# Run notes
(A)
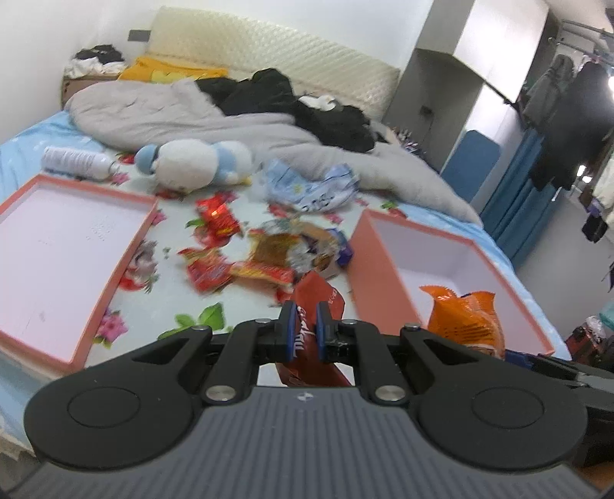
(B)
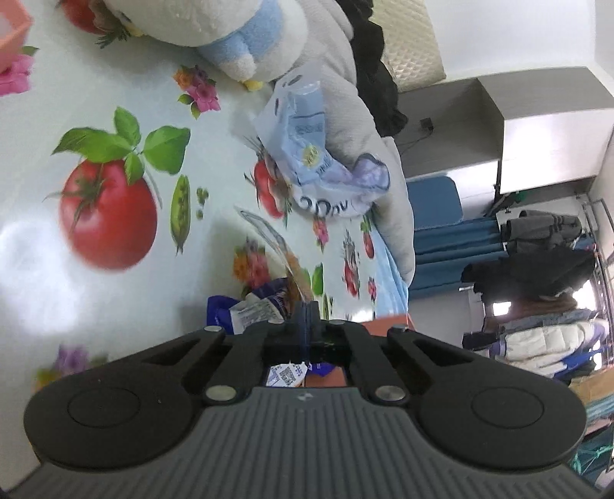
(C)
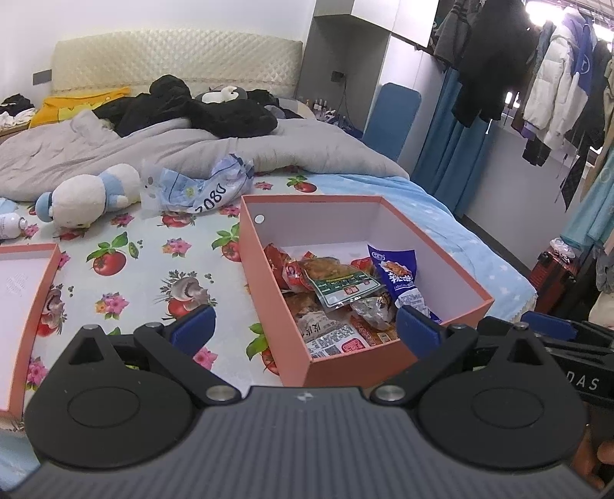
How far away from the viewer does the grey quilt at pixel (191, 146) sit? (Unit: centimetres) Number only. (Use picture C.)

72.8

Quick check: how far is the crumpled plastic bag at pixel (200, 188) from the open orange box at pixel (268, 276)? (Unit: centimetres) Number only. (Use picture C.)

40.2

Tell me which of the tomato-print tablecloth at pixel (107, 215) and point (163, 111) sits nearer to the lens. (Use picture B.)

tomato-print tablecloth at pixel (107, 215)

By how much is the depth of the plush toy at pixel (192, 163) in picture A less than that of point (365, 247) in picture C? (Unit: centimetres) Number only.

13.0

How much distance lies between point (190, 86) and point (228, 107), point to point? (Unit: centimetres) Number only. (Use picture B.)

5.2

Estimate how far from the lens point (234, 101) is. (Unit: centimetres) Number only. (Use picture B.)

26.2

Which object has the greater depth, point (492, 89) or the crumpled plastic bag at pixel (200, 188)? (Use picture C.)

point (492, 89)

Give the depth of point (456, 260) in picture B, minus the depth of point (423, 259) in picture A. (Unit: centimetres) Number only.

154.9

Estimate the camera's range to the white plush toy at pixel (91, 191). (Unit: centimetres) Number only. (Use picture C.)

45.3

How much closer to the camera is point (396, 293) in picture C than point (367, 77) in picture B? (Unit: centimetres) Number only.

13.5

